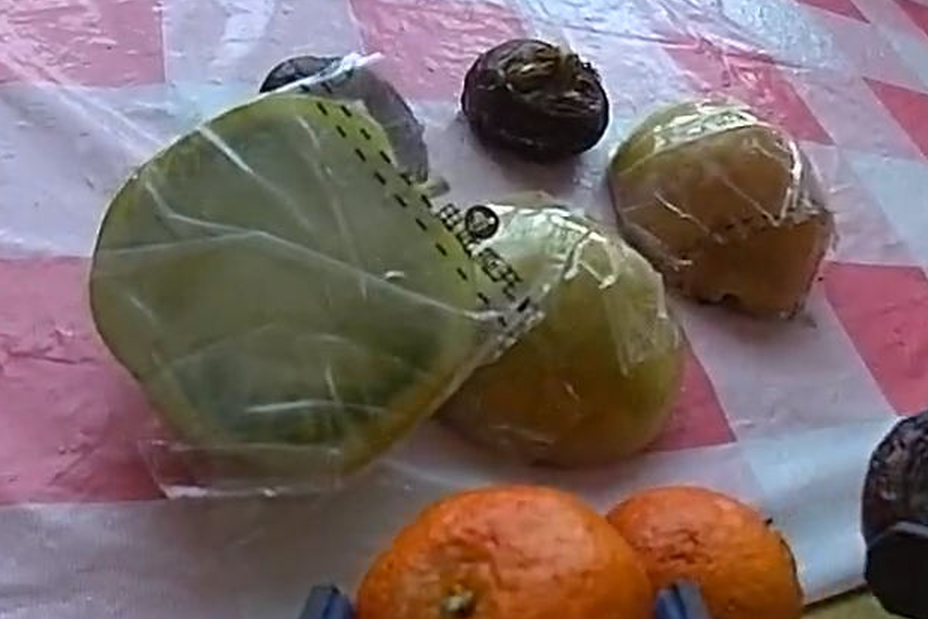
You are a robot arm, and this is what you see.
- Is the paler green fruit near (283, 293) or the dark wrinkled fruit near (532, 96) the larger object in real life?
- the paler green fruit
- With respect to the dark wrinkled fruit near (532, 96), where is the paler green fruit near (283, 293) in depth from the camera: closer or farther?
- closer
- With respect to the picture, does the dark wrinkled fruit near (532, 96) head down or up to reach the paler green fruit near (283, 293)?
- down
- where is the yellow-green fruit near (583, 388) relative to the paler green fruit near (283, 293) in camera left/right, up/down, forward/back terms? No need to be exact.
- 48 millimeters right, then 14 millimeters down, then 35 millimeters forward
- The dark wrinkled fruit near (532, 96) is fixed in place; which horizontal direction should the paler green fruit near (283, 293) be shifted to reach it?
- right
